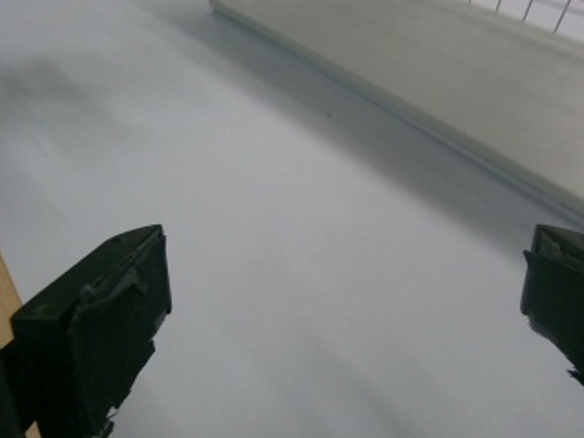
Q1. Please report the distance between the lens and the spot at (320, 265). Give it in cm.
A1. 20.2 cm

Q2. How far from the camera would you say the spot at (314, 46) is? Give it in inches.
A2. 11.9 in

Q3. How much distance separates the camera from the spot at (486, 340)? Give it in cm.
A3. 17.1 cm

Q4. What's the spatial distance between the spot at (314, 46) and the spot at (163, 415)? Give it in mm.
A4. 263 mm

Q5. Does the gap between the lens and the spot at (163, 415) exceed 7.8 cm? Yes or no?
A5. yes

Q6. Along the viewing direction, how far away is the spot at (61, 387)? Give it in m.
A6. 0.062 m

